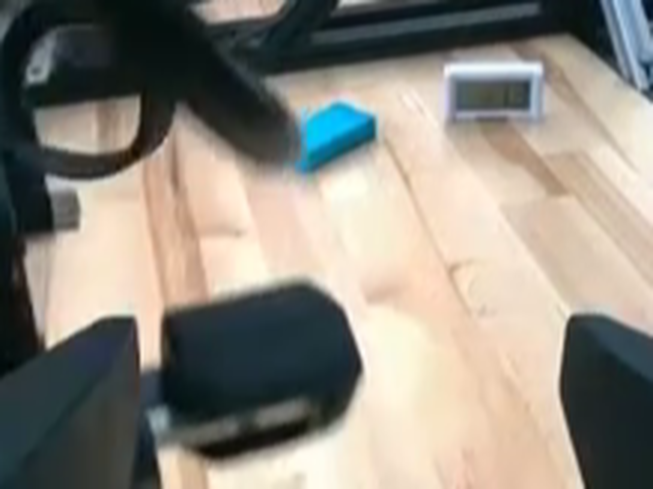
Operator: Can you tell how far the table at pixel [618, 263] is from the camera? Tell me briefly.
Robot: Approximately 49.0 cm.
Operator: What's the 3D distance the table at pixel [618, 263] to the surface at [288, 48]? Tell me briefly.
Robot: Estimated: 31.8 cm.
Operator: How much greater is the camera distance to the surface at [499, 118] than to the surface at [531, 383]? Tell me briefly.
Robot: Just about 20.5 cm.
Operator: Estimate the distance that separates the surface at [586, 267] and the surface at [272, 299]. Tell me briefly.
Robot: Around 31.8 cm.
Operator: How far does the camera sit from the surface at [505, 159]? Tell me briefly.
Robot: Estimated at 58.3 cm.
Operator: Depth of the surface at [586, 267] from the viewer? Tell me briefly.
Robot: Maybe 48.9 cm.
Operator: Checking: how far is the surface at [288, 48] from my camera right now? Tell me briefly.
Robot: Looks like 70.8 cm.
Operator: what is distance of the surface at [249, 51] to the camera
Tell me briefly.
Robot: About 69.9 cm.
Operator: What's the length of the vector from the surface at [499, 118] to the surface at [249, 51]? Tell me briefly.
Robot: Close to 19.2 cm.
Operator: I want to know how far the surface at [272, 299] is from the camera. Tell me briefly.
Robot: Around 20.3 cm.
